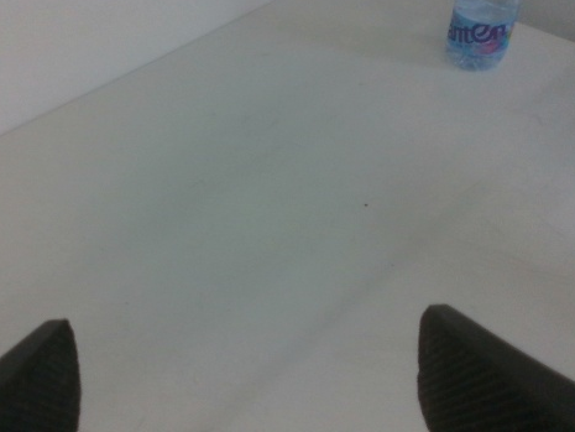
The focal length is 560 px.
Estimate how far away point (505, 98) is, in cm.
57.1
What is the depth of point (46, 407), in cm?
9.4
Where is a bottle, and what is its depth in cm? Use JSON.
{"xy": [484, 31], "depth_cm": 56.9}
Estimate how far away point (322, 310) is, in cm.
41.9
